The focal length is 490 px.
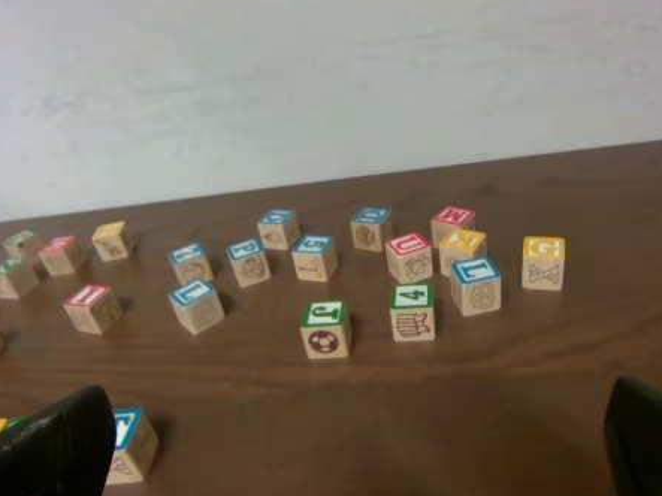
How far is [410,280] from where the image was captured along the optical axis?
15.91 inches

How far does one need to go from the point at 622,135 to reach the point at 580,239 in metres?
0.241

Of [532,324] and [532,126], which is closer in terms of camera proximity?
[532,324]

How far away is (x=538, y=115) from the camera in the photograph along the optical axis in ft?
1.873

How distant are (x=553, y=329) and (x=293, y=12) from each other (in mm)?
422

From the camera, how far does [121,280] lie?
50.0cm

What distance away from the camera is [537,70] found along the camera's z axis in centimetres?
54.6

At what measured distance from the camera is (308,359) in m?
0.352

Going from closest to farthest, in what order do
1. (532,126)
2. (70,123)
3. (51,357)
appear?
(51,357) < (532,126) < (70,123)

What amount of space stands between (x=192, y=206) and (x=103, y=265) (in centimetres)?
13.6

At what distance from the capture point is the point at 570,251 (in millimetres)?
409

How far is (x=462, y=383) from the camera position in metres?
0.307

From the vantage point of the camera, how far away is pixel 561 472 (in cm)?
24.4

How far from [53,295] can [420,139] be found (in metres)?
0.442

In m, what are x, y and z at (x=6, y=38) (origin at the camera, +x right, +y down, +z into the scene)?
(-0.372, -0.242, 0.570)

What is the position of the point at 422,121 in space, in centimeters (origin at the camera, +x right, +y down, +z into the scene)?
(11.1, -15.3, 58.4)

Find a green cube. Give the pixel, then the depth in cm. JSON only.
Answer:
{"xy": [323, 327], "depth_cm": 33.5}

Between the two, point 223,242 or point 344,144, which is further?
point 344,144
